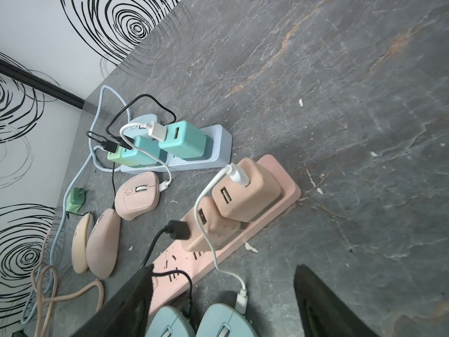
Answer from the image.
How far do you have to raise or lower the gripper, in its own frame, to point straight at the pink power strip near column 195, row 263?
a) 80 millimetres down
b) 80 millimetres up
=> a
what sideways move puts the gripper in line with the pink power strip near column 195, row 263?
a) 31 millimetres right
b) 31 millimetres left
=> b
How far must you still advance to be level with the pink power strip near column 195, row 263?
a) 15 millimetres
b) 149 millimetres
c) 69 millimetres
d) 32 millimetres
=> c
